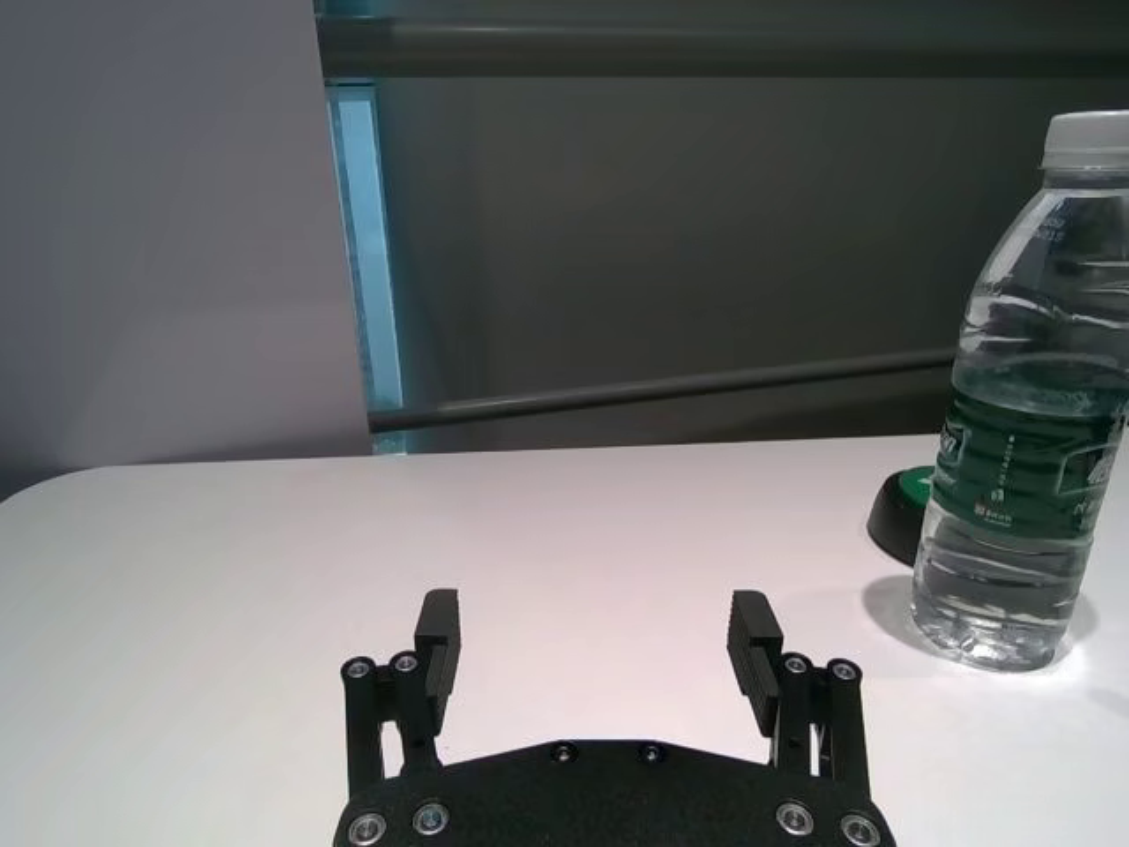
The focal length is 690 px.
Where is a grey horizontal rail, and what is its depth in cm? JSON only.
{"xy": [895, 362], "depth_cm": 83.1}
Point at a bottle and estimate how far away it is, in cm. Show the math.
Pixel: (1041, 369)
Opposite edges: (986, 665), (1093, 113)
Apparent size = √((1093 - 986)² + (665 - 113)²) = 562 px
True size ≈ 22.0 cm
Distance = focal length × true size / apparent size = 690 × 22.0 / 562 = 27.0 cm
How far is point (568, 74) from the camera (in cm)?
62.0
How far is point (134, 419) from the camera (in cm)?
51.1
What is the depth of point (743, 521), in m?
0.421
